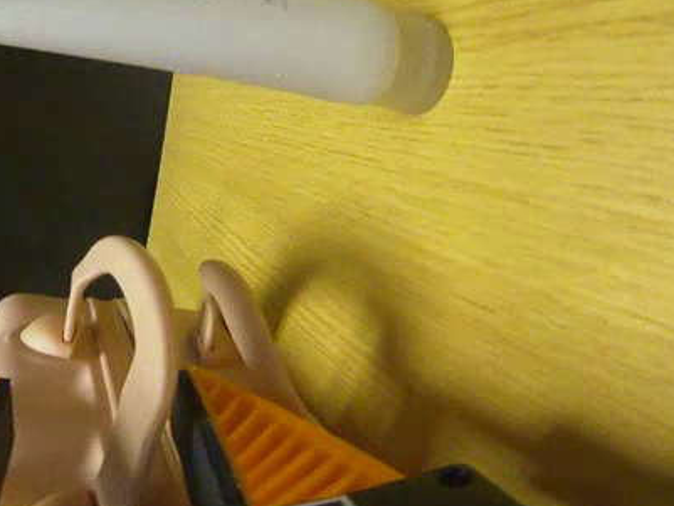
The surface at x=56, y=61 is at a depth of 37.8 cm.
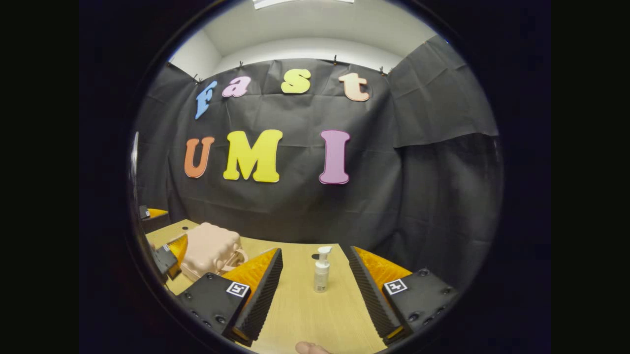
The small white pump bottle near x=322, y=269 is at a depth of 44.6 cm.
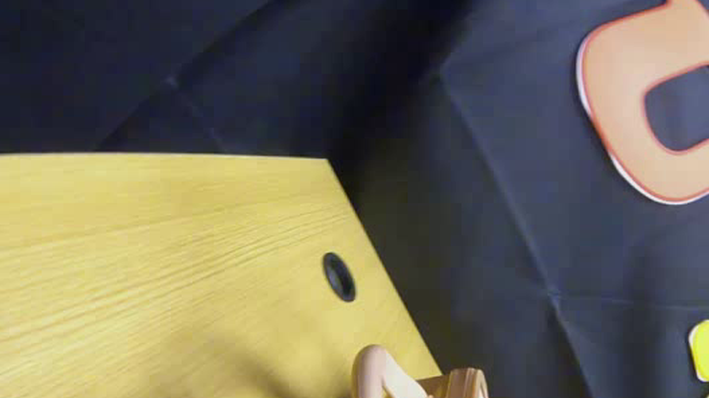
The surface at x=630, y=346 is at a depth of 42.9 cm.
